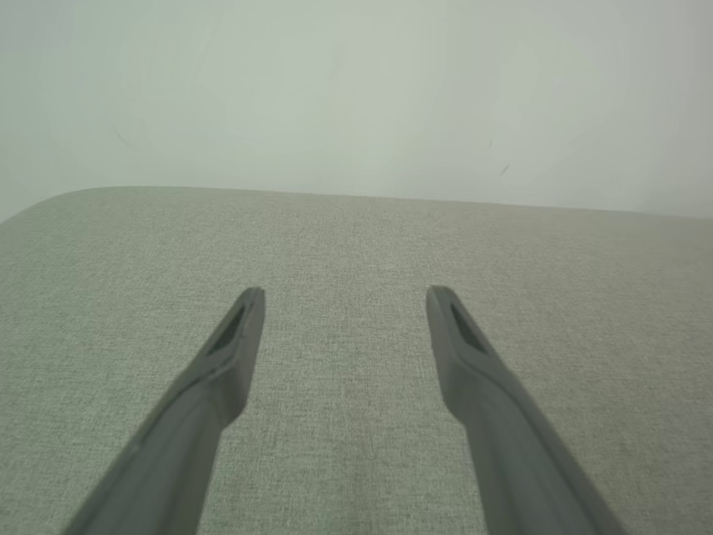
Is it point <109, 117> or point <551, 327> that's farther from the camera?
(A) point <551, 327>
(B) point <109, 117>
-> B
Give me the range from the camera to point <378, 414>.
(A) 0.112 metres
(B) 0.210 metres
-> B
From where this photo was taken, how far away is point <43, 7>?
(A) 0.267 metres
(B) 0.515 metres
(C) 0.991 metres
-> B
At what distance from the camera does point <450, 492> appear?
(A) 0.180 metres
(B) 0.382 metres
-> A
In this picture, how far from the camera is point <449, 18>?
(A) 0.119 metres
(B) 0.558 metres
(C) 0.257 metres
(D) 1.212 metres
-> B
